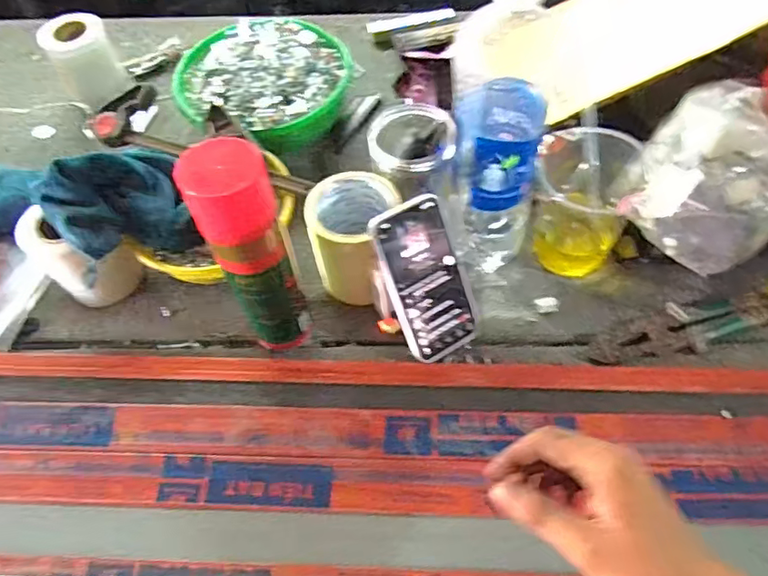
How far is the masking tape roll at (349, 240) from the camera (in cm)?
59.1
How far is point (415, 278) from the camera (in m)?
0.557
